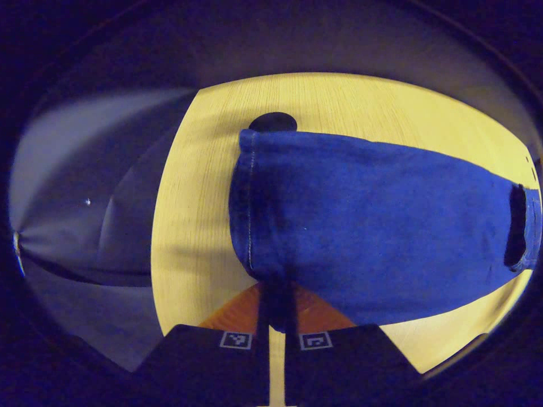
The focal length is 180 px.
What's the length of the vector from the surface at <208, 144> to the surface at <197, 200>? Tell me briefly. Between the surface at <208, 144> and the surface at <197, 200>, the distance is 3.1 inches.
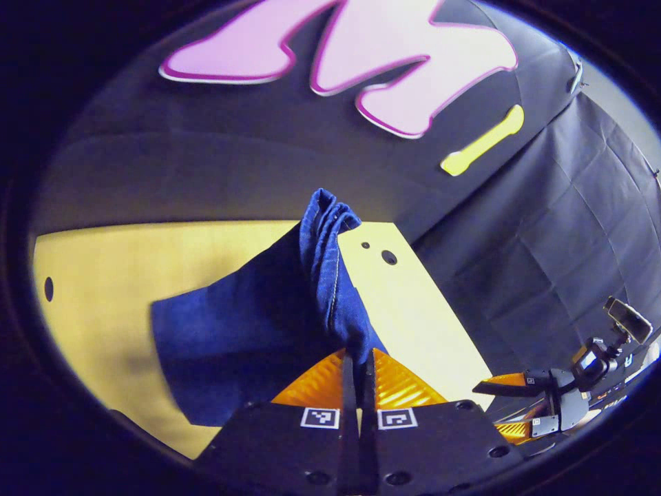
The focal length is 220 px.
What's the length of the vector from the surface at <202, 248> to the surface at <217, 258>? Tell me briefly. Between the surface at <202, 248> and the surface at <217, 258>, the distance is 1.4 inches.
